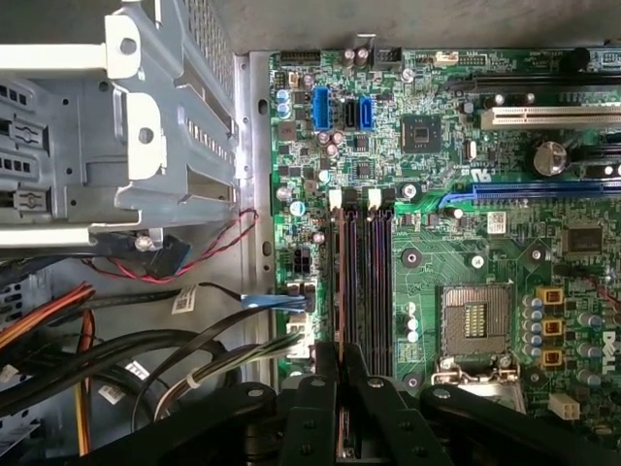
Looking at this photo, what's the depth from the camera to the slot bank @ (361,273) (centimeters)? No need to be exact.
approx. 22 centimeters
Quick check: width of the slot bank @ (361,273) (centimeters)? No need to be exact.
approx. 3 centimeters
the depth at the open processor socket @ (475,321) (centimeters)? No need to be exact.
approx. 23 centimeters
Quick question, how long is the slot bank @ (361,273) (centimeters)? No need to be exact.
approx. 9 centimeters
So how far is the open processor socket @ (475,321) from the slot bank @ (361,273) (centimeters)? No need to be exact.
approx. 8 centimeters
